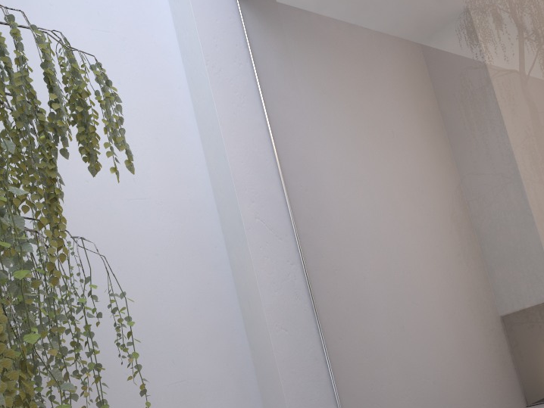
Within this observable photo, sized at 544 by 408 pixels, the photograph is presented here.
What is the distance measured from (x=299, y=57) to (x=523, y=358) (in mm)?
1935

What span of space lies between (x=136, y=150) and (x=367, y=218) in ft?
3.79

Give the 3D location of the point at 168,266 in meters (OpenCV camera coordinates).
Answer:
(-0.46, 0.30, 3.23)

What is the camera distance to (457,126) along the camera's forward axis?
259 centimetres

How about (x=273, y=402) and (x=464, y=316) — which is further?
(x=273, y=402)

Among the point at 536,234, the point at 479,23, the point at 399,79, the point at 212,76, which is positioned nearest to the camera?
the point at 536,234

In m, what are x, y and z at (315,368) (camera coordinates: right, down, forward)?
(0.22, 0.82, 3.21)

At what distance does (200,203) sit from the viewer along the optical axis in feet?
11.3

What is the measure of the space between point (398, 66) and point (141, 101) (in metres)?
1.33

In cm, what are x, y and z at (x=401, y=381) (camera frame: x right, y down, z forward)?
(59, 81, 284)

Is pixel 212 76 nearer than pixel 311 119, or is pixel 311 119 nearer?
pixel 311 119

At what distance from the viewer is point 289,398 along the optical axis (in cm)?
306

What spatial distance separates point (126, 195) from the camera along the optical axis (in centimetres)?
326

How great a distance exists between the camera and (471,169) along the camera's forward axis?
8.29ft

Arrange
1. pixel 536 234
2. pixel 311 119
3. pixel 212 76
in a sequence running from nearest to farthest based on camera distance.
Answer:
1. pixel 536 234
2. pixel 311 119
3. pixel 212 76

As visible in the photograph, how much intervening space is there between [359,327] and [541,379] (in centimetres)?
102

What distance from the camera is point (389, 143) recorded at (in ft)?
9.53

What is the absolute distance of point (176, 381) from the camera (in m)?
3.02

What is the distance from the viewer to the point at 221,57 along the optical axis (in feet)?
11.9

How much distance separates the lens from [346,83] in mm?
3136

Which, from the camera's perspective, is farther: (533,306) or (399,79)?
(399,79)

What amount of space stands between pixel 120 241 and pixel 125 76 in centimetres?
87

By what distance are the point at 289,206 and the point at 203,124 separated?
610 mm
